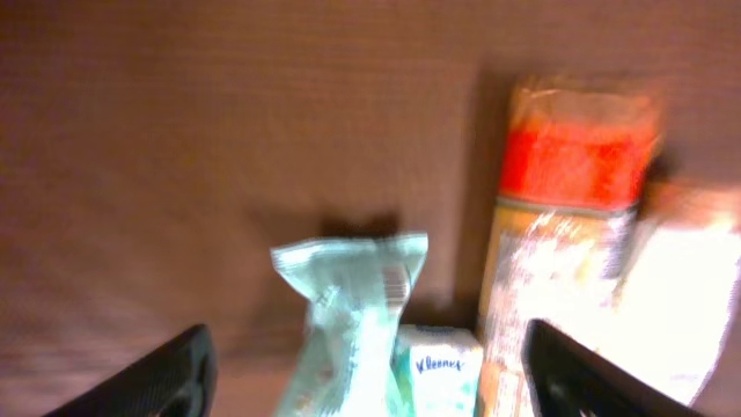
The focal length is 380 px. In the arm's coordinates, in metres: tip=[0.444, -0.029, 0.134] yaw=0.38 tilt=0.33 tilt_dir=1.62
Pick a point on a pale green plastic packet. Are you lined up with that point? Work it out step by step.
Pale green plastic packet: at (353, 276)
Spot straight below the gripper: (348, 238)
Error right in the image ~ 0.002 m
Error up in the image ~ -0.018 m
Image right, in the arm's axes = (cos(yaw), sin(yaw)) = (cos(0.38), sin(0.38)) = (0.929, 0.371)
Image up, in the arm's axes = (-sin(yaw), cos(yaw)) = (-0.371, 0.929)
Move = error right * image right + error up * image up = 0.002 * (0.929, 0.371) + (-0.018) * (-0.371, 0.929) = (0.009, -0.016) m
Target = tip + move = (0.444, -0.029) + (0.009, -0.016) = (0.453, -0.045) m
Distance to move = sqrt(0.009**2 + (-0.016)**2) = 0.018 m
Lined up (within 0.02 m)? 0.018 < 0.02, so yes
